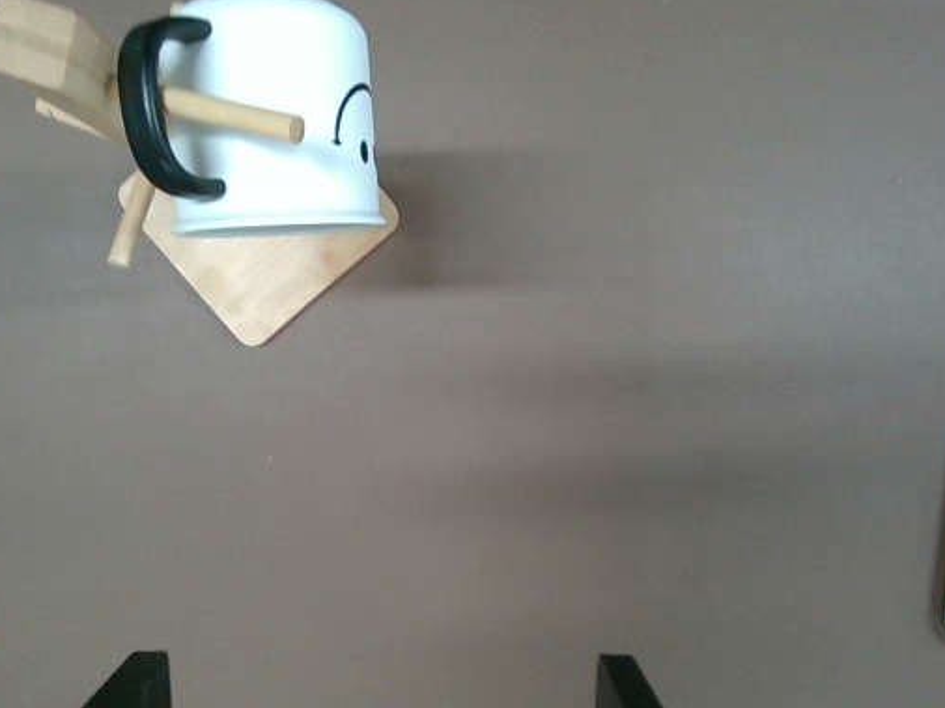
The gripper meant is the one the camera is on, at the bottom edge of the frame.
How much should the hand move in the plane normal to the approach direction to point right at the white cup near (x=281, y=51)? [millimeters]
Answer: Go 45mm to the left and 189mm up.
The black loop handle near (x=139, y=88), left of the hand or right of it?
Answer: Going by the photo, left.
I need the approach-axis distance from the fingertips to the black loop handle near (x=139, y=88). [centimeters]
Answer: Approximately 9.6cm.
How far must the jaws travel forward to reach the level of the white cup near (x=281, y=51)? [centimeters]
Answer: The white cup near (x=281, y=51) is 11.9cm ahead.
